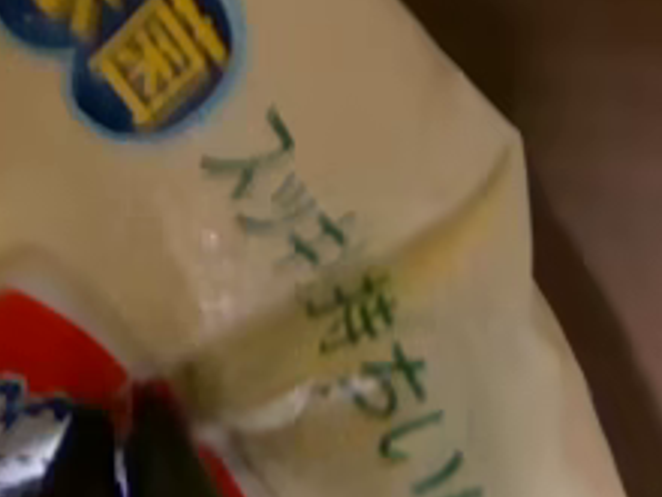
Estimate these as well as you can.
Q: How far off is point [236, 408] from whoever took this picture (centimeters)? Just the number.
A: 8.9
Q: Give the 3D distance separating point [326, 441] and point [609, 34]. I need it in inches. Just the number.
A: 1.7
